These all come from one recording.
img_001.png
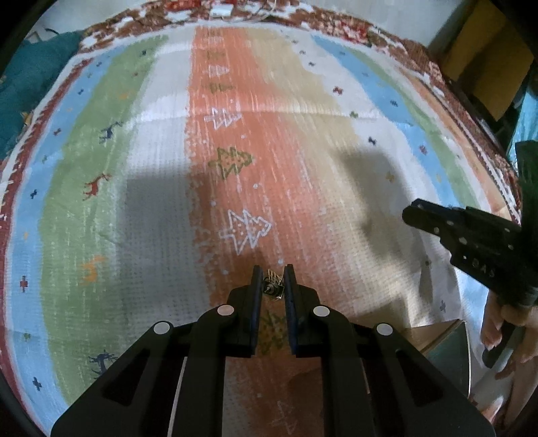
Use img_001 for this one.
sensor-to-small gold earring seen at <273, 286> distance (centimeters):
12
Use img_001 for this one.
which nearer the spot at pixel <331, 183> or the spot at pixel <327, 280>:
spot at pixel <327, 280>
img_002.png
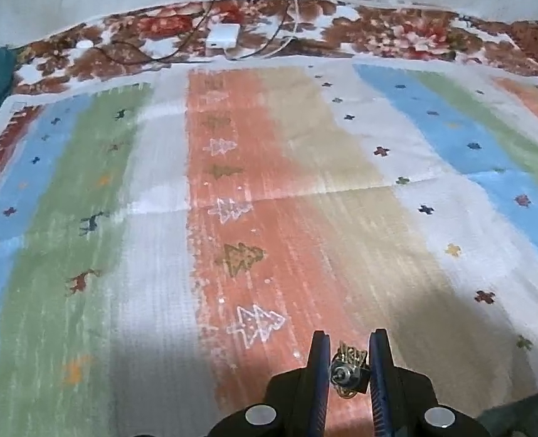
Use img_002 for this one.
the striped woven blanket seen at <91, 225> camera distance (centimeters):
36
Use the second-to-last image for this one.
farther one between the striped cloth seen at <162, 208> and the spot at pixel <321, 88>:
spot at pixel <321, 88>
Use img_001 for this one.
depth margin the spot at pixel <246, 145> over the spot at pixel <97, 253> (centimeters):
7
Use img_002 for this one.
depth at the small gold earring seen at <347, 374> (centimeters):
11
